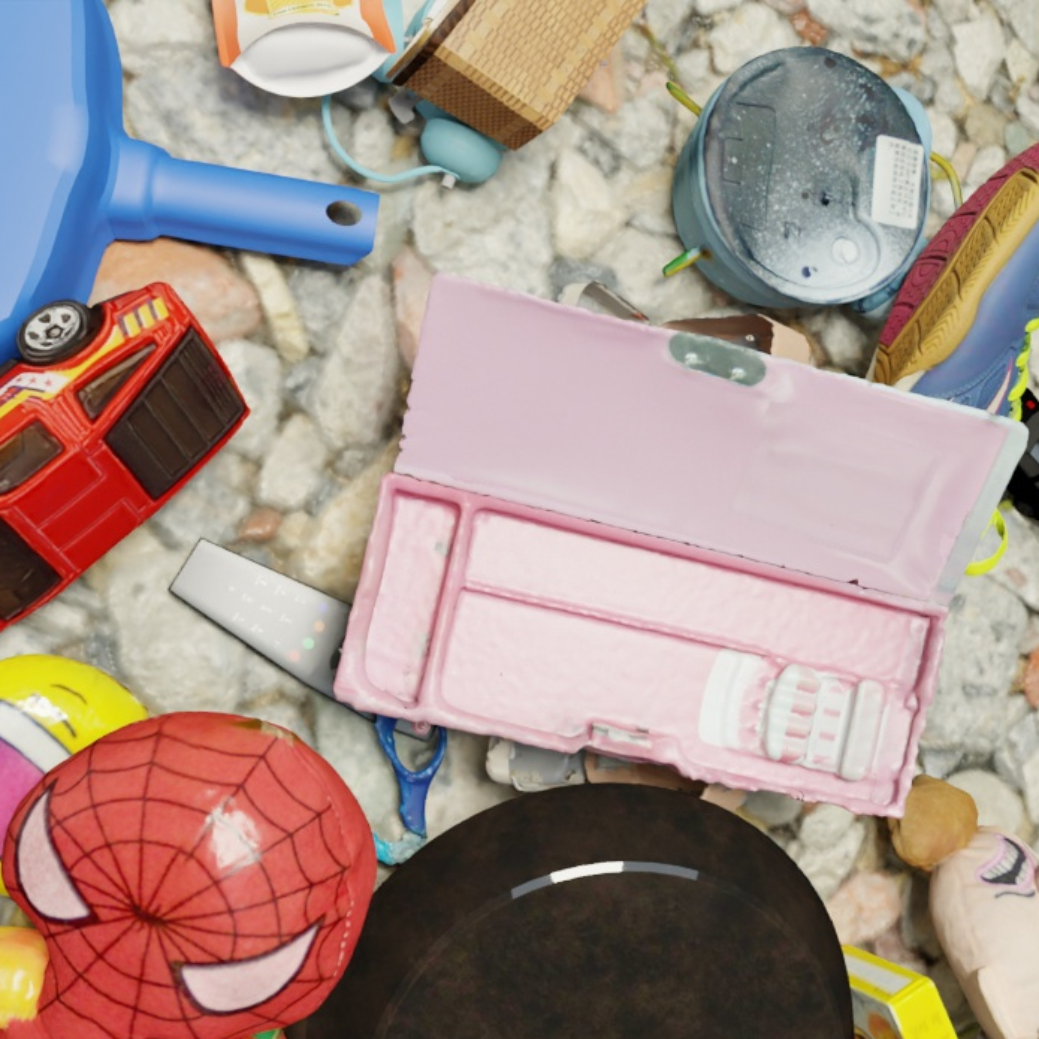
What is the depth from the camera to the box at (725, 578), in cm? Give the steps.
Edges: (383, 486), (949, 613)
Real size parallel to the image plane: about 22.5 cm
Apparent size = sqrt((949 - 383)^2 + (613 - 486)^2) = 580 px
Focal length: about 1370 px
Depth = focal length * real size / apparent size = 1370 * 22.5 / 580 = 53.1 cm
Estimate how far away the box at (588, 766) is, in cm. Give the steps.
Edges: (602, 282), (521, 791)
Real size parallel to the image plane: about 22.2 cm
Apparent size = sqrt((602 - 521)^2 + (791 - 282)^2) = 515 px
Depth = focal length * real size / apparent size = 1370 * 22.2 / 515 = 59.1 cm
